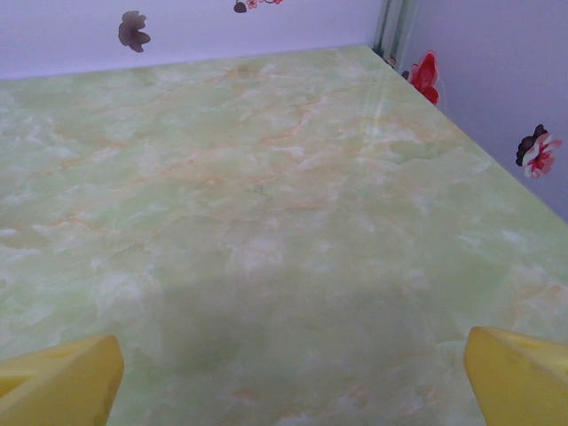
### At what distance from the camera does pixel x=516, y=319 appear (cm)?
17.8cm

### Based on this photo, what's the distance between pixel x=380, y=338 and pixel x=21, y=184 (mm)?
254mm

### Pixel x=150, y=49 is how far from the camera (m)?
0.393m

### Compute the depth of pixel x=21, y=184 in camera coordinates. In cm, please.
23.7cm

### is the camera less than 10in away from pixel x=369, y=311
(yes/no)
Yes

